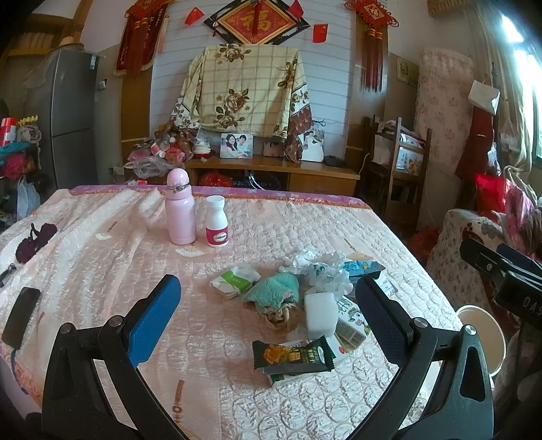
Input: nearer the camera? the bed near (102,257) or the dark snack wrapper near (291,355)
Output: dark snack wrapper
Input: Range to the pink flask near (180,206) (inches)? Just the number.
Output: 16.0
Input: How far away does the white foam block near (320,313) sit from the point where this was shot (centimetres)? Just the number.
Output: 24.0
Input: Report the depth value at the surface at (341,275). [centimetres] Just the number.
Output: 28.0
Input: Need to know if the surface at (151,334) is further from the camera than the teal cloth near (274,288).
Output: no
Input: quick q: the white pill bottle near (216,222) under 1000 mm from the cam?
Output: yes
